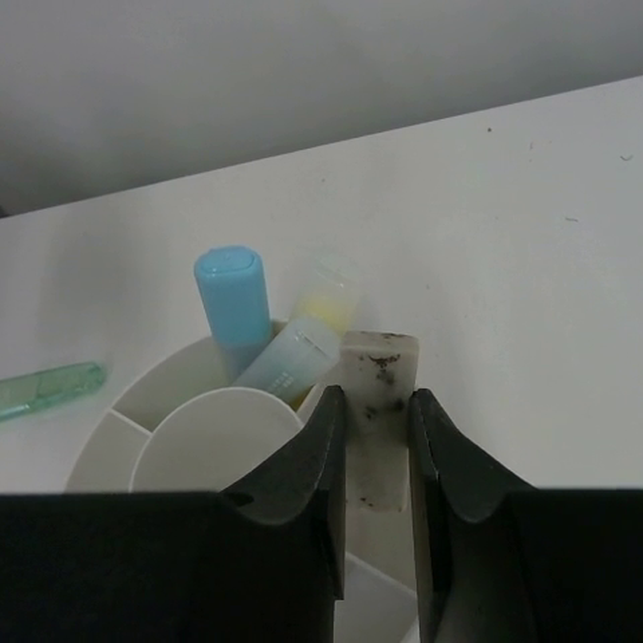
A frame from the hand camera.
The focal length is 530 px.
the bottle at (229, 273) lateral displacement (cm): 5.3 to the left
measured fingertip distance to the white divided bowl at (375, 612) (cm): 7.9
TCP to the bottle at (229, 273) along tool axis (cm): 5.4
